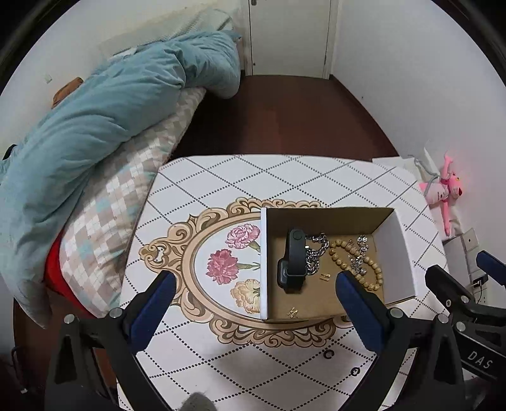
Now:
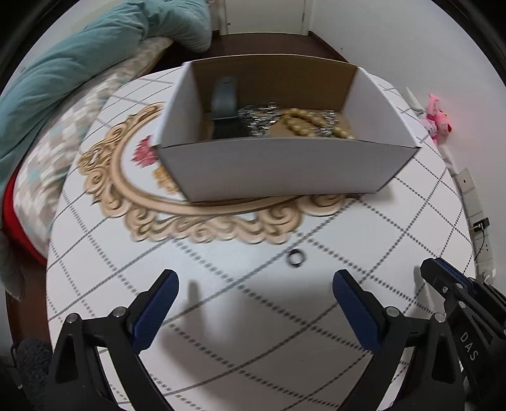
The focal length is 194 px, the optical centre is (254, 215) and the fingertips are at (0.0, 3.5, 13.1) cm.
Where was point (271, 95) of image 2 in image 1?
[323, 229]
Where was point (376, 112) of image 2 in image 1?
[397, 254]
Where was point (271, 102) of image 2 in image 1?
[321, 233]
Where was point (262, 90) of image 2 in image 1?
[316, 226]
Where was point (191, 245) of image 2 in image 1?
[266, 348]
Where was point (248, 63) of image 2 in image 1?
[309, 212]
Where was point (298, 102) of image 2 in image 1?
[340, 229]
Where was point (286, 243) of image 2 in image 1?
[324, 346]
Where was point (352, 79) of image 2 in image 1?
[385, 216]
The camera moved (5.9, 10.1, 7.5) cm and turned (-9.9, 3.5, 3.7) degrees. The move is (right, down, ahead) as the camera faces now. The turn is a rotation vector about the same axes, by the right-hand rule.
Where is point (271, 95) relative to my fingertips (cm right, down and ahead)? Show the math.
In image 1: (323, 229)
Lens distortion: too large to triangulate
Depth by eye ≈ 18.2 cm
Right of the camera ≈ 1.8 cm
Down from the camera ≈ -13.1 cm
From the fingertips = (right, down, depth) - fingertips = (1.8, -13.1, 18.2) - (0.0, 3.5, 13.1) = (1.8, -16.6, 5.1) cm
Would closing now pinch that exact spot? no
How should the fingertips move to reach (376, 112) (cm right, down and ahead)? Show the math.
In image 1: (397, 254)
Lens distortion: too large to triangulate
Depth by eye ≈ 13.6 cm
Right of the camera ≈ 11.3 cm
Down from the camera ≈ -9.6 cm
From the fingertips = (right, down, depth) - fingertips = (11.3, -9.6, 13.6) - (0.0, 3.5, 13.1) = (11.3, -13.1, 0.5) cm
Would closing now pinch that exact spot? no
